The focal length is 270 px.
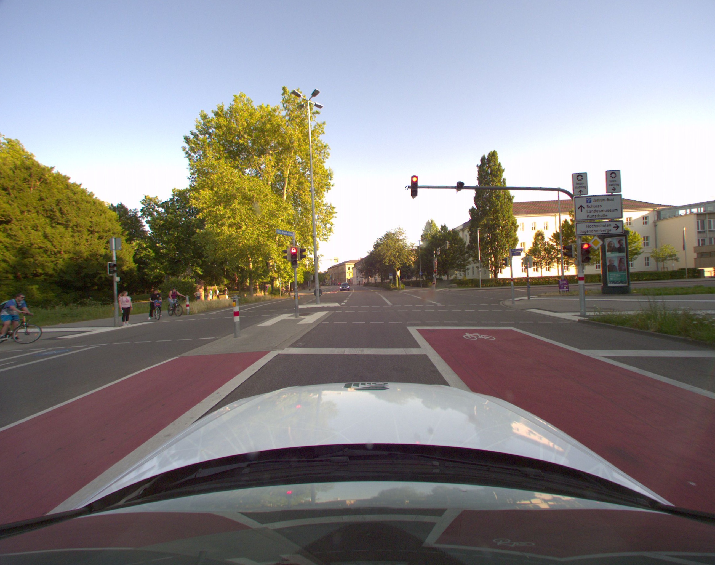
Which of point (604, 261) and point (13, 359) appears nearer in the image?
point (13, 359)

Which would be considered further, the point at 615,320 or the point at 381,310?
the point at 381,310

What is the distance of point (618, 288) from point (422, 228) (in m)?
41.1

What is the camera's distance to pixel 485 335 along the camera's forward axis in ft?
24.3

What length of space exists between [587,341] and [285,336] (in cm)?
783

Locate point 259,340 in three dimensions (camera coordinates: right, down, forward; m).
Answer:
(-2.87, 1.63, 7.47)

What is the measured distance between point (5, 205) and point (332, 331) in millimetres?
37501

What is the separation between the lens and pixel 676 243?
4999cm

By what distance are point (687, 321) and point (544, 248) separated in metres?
41.5

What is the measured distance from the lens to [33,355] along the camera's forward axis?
759 centimetres

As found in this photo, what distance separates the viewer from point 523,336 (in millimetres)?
7232

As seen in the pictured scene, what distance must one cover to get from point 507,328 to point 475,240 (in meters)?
38.5

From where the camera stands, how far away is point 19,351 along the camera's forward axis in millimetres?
8482

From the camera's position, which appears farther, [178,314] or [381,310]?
[178,314]

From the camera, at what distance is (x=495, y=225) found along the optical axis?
40.3 meters

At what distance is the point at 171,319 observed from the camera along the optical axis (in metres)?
15.9

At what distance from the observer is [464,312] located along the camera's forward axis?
12.9 m

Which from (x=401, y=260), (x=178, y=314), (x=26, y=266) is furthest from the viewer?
(x=401, y=260)

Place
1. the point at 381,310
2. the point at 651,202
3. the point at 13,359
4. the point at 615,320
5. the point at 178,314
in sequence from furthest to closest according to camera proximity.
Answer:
the point at 651,202 > the point at 178,314 > the point at 381,310 > the point at 615,320 > the point at 13,359

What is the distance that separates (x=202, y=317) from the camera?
15.6 metres

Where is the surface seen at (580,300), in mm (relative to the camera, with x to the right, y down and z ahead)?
(13554, 1169, 16662)

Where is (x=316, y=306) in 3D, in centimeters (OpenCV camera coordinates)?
(-305, 165, 1772)

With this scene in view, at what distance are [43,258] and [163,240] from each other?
1630 cm
